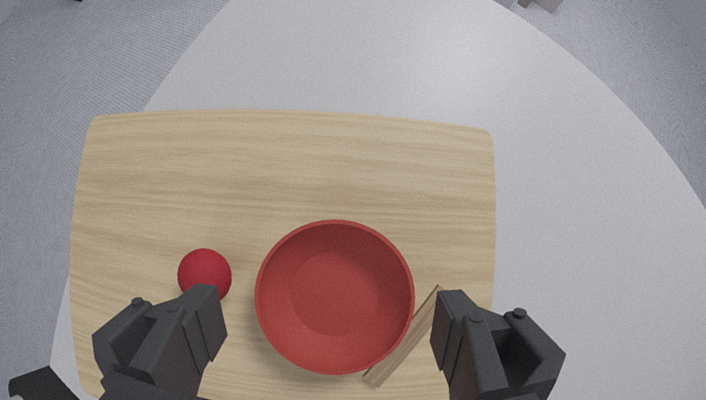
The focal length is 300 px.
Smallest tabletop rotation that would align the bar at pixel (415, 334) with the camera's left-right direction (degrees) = 51
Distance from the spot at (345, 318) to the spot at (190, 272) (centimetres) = 12.0
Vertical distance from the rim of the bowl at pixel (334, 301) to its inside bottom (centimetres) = 2.5
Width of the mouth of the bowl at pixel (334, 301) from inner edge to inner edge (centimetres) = 10.6
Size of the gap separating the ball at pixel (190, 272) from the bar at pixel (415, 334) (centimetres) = 12.6
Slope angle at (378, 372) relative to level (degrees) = 0
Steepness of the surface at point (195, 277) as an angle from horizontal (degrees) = 8
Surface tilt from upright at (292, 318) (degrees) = 53
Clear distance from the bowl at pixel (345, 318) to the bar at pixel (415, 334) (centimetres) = 1.7
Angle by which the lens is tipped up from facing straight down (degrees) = 9
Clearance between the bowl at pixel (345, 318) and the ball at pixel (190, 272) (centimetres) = 2.2
